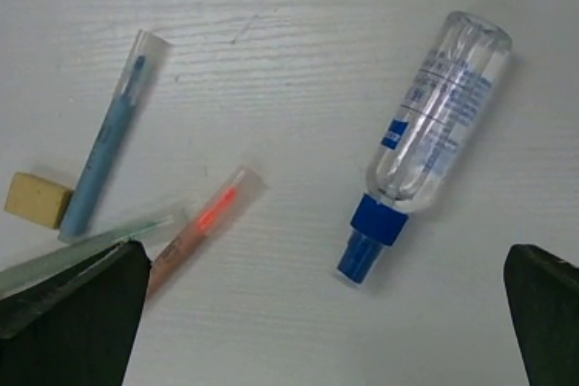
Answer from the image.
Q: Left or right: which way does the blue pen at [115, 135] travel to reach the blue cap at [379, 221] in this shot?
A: right
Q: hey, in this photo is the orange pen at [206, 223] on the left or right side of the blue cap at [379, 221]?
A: left
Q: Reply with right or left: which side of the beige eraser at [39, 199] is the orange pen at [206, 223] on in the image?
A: right
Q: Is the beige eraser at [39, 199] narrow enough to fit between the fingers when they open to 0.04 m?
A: Yes.
